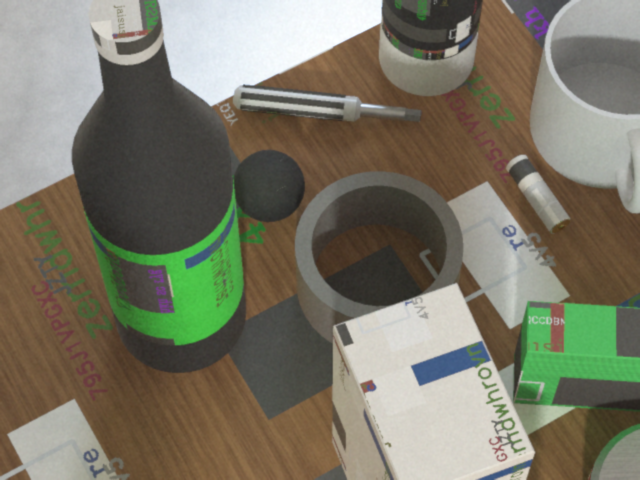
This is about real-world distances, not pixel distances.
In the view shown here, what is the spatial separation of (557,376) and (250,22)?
1.189 meters

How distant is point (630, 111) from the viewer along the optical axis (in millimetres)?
1015

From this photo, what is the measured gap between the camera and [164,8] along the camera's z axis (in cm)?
202.2

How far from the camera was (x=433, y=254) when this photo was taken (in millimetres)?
974

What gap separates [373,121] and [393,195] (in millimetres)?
83

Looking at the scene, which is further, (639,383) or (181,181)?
(639,383)

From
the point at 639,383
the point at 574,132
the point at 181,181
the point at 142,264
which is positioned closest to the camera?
the point at 181,181

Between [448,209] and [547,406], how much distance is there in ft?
0.408

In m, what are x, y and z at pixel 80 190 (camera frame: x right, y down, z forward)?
(-0.115, -0.024, 0.790)

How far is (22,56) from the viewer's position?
1.991 m

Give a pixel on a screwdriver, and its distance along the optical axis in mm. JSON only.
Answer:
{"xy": [315, 104], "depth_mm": 1005}

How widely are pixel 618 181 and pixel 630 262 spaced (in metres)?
0.048

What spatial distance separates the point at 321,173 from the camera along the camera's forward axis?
1.000m

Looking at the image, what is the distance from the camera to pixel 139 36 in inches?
26.97

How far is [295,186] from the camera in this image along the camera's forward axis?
0.958 metres

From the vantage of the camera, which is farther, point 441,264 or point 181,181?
point 441,264

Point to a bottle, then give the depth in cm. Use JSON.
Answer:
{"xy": [159, 198], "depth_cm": 76.8}

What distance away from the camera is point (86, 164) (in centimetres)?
77.3

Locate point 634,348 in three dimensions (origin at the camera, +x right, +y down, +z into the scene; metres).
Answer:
(0.165, 0.057, 0.867)
